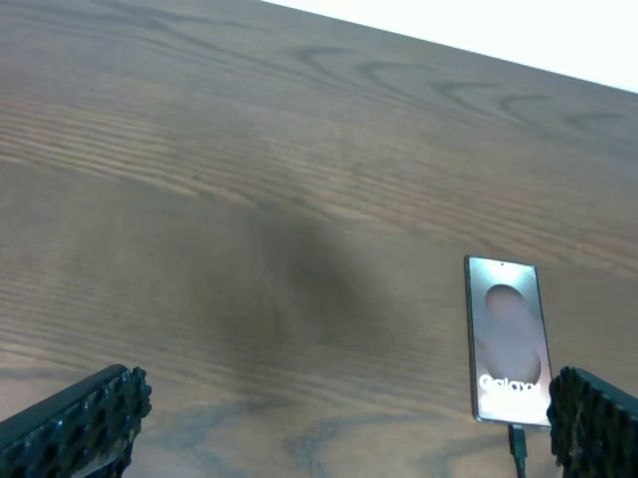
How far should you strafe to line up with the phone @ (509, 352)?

Right by 15.1 centimetres.

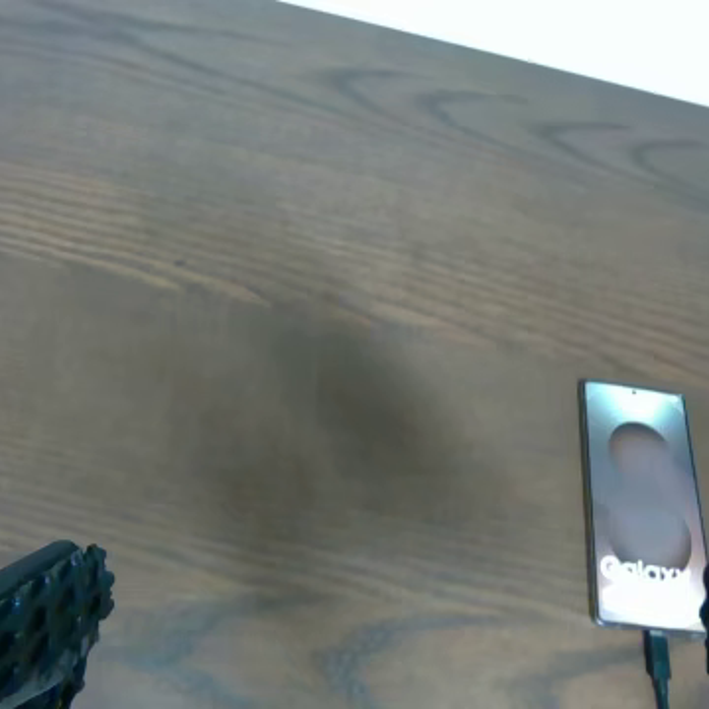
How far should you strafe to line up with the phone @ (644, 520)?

Right by 15.1 centimetres.

